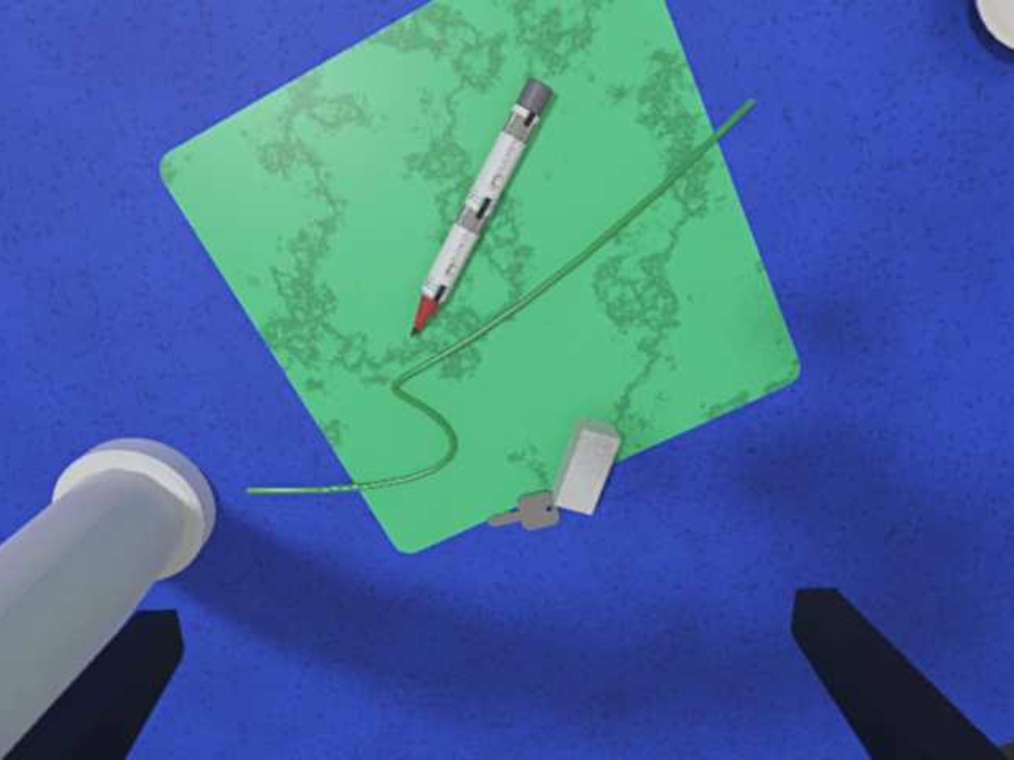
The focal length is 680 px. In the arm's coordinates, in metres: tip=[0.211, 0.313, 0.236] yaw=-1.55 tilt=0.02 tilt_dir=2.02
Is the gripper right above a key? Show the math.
Key: pixel (529, 512)
Spot straight below the gripper: (486, 290)
Offset right in the image ≈ 0.022 m
Offset up in the image ≈ -0.140 m
Image right, in the arm's axes = (cos(yaw), sin(yaw)) = (cos(-1.55), sin(-1.55)) = (0.021, -1.000)
Image up, in the arm's axes = (-sin(yaw), cos(yaw)) = (1.000, 0.021)
Move = offset right * image right + offset up * image up = 0.022 * (0.021, -1.000) + (-0.140) * (1.000, 0.021) = (-0.140, -0.025) m
Goal = tip + move = (0.211, 0.313) + (-0.140, -0.025) = (0.071, 0.288) m
Distance to move = sqrt((-0.140)^2 + (-0.025)^2) = 0.142 m
Lined up (within 0.02 m)? 0.142 >= 0.02, so no
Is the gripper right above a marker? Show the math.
Marker: pixel (482, 198)
Spot straight below the gripper: (486, 290)
Offset right in the image ≈ -0.001 m
Offset up in the image ≈ 0.051 m
Image right, in the arm's axes = (cos(yaw), sin(yaw)) = (cos(-1.55), sin(-1.55)) = (0.021, -1.000)
Image up, in the arm's axes = (-sin(yaw), cos(yaw)) = (1.000, 0.021)
Move = offset right * image right + offset up * image up = -0.001 * (0.021, -1.000) + 0.051 * (1.000, 0.021) = (0.051, 0.002) m
Goal = tip + move = (0.211, 0.313) + (0.051, 0.002) = (0.262, 0.315) m
Distance to move = sqrt(0.051^2 + 0.002^2) = 0.051 m
Lined up (within 0.02 m)? 0.051 >= 0.02, so no
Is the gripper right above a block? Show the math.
Block: pixel (585, 464)
Spot straight below the gripper: (486, 290)
Offset right in the image ≈ 0.054 m
Offset up in the image ≈ -0.100 m
Image right, in the arm's axes = (cos(yaw), sin(yaw)) = (cos(-1.55), sin(-1.55)) = (0.021, -1.000)
Image up, in the arm's axes = (-sin(yaw), cos(yaw)) = (1.000, 0.021)
Move = offset right * image right + offset up * image up = 0.054 * (0.021, -1.000) + (-0.100) * (1.000, 0.021) = (-0.099, -0.056) m
Goal = tip + move = (0.211, 0.313) + (-0.099, -0.056) = (0.112, 0.257) m
Distance to move = sqrt((-0.099)^2 + (-0.056)^2) = 0.114 m
Lined up (within 0.02 m)? 0.114 >= 0.02, so no
